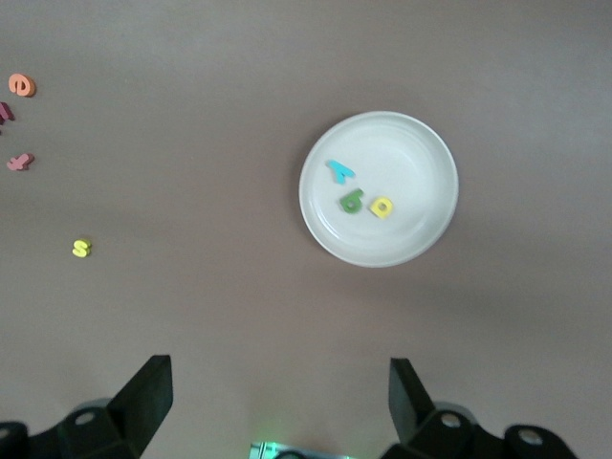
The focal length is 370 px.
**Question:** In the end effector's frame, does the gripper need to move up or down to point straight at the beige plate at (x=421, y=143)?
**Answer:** up

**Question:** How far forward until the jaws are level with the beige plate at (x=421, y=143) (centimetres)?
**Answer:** roughly 31.0 cm

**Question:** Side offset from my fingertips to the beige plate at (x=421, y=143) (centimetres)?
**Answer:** right: 15.4 cm

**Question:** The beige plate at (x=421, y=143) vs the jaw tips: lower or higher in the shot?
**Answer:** higher

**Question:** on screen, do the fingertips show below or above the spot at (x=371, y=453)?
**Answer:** above

